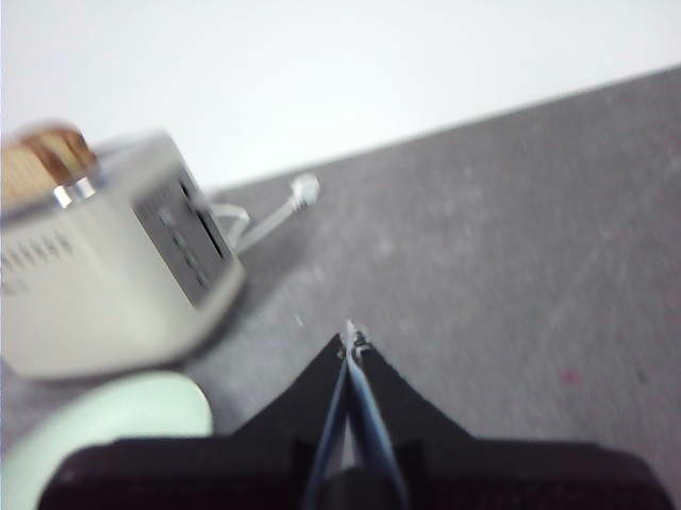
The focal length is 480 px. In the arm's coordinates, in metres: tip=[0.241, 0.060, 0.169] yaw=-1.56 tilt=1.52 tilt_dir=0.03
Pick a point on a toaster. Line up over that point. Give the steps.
Toaster: pixel (108, 266)
Going straight down, the gripper lands: below the picture
Error right in the picture ≈ -0.209 m
Error up in the picture ≈ 0.232 m
Picture right, in the arm's axes = (cos(yaw), sin(yaw)) = (cos(-1.56), sin(-1.56)) = (0.011, -1.000)
Picture up, in the arm's axes = (-sin(yaw), cos(yaw)) = (1.000, 0.011)
Move = error right * picture right + error up * picture up = -0.209 * (0.011, -1.000) + 0.232 * (1.000, 0.011) = (0.230, 0.212) m
New position = tip + move = (0.241, 0.060) + (0.230, 0.212) = (0.471, 0.272) m
Length of the move = sqrt(0.230^2 + 0.212^2) = 0.313 m
Already lined up (within 0.02 m)? 0.313 >= 0.02, so no
